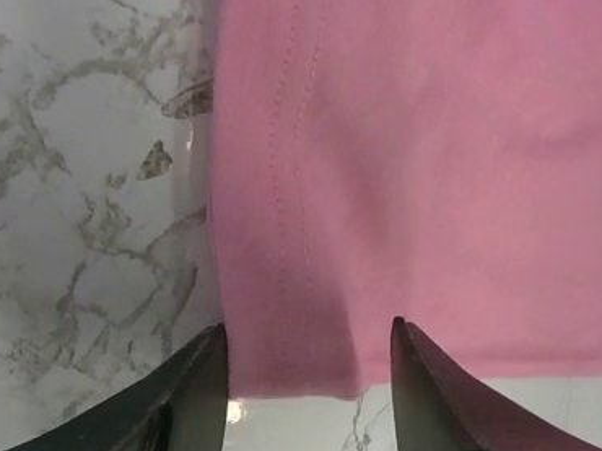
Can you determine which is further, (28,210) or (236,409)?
(236,409)

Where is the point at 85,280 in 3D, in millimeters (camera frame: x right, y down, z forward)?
(-46, 12, 136)

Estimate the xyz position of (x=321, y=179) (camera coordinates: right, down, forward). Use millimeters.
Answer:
(5, -10, 149)

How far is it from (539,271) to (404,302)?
4.7 cm

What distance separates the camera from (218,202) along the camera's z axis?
0.143 meters

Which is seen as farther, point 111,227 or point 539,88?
point 539,88

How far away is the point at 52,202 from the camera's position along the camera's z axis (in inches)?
5.10

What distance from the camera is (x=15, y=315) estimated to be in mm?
131

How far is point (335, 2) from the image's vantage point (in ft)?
0.469

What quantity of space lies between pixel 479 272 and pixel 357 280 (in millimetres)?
40

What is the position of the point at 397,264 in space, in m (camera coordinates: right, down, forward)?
(0.025, 0.010, 0.165)

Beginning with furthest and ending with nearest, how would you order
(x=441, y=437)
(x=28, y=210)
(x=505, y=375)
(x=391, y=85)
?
(x=505, y=375) > (x=391, y=85) > (x=28, y=210) > (x=441, y=437)

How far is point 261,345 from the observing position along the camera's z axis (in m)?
0.151

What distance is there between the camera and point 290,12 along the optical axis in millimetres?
140

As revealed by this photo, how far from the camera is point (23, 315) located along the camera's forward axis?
132 millimetres

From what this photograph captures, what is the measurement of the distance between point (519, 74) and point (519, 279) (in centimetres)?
5.9

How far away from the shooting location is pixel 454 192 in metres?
0.168

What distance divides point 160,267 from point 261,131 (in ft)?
0.123

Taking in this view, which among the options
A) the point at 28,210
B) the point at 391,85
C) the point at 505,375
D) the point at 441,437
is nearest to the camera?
the point at 441,437

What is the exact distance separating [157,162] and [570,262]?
129mm

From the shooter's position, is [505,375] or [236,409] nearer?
[236,409]

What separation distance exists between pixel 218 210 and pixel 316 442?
0.072m

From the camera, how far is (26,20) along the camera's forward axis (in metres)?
0.121
